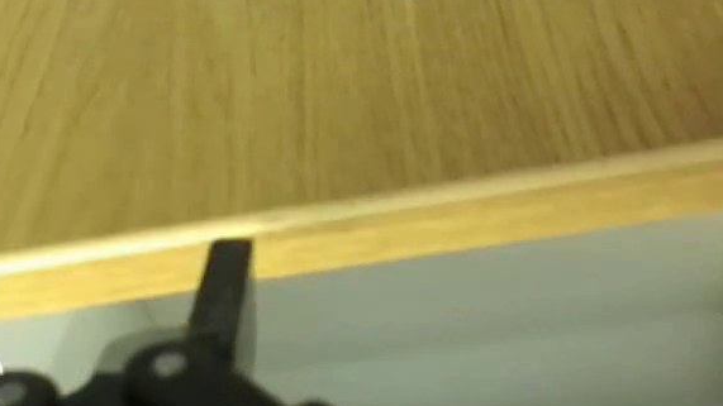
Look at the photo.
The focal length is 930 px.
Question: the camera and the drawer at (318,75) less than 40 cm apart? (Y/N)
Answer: Y

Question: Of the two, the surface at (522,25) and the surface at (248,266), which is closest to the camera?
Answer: surface at (248,266)

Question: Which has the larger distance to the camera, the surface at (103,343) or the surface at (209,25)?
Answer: surface at (103,343)

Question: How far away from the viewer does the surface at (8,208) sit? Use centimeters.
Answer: 20.0

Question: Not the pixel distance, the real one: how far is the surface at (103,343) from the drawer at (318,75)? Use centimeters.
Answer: 12.8

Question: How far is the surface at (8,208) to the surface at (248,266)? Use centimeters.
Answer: 8.3

